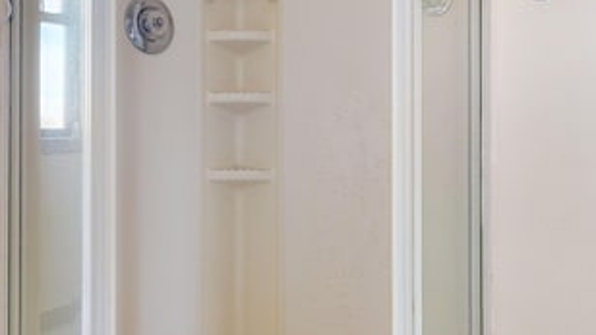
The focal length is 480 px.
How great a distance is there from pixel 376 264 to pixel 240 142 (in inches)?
25.7

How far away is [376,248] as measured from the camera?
1538mm

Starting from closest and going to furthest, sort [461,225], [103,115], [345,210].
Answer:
[103,115], [461,225], [345,210]

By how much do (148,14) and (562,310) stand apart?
126cm

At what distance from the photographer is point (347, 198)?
160 centimetres

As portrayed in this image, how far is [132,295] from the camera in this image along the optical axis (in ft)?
4.92

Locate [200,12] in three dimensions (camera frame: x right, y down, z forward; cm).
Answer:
(-35, -55, 161)

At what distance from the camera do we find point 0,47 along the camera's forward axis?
91 cm

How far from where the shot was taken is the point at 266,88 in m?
1.74

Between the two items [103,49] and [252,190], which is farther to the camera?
[252,190]

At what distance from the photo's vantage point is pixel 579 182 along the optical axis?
843mm

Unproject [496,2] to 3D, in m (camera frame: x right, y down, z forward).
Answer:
(0.34, -0.29, 0.88)

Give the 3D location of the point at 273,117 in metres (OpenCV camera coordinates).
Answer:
(-0.10, -0.19, 1.74)

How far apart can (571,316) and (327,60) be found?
99 centimetres

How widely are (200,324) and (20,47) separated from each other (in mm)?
1156

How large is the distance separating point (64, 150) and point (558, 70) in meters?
0.84

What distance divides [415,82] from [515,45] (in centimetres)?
34

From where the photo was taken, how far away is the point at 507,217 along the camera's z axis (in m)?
0.91

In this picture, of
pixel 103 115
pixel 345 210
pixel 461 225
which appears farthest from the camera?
pixel 345 210

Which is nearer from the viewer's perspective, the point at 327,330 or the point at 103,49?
the point at 103,49

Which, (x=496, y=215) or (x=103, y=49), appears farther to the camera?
(x=496, y=215)

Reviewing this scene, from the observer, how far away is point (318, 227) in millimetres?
1677

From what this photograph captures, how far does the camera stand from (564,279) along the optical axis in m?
0.87
